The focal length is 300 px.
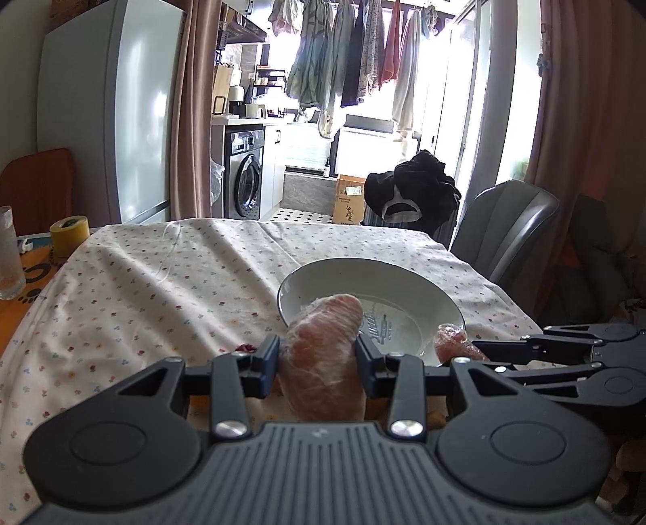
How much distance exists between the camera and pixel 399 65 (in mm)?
1702

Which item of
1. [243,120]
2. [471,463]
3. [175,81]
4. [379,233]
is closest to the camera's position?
[471,463]

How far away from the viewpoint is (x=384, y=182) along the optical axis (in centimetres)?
129.9

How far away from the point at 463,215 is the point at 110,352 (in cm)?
143.7

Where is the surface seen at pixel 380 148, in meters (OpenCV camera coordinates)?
(0.581, -1.122, 2.589)

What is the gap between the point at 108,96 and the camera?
664 mm

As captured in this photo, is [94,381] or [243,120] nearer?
[94,381]

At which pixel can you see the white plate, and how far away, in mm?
(404,279), 386 mm

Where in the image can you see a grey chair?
(505, 226)

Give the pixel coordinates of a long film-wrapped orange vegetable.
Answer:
[323, 355]

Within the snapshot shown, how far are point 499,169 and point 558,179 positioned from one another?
301mm

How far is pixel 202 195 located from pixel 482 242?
1.255 metres

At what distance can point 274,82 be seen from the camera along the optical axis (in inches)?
95.41

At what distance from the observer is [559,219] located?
1010mm

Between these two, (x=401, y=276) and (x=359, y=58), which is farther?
(x=359, y=58)

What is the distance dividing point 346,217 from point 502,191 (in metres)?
1.635

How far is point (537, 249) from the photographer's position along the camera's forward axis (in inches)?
41.30

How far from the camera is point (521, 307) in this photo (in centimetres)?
115.3

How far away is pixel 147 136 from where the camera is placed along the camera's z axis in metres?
0.908

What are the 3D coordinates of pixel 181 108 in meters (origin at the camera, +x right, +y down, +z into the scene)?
(-0.567, -0.667, 1.022)
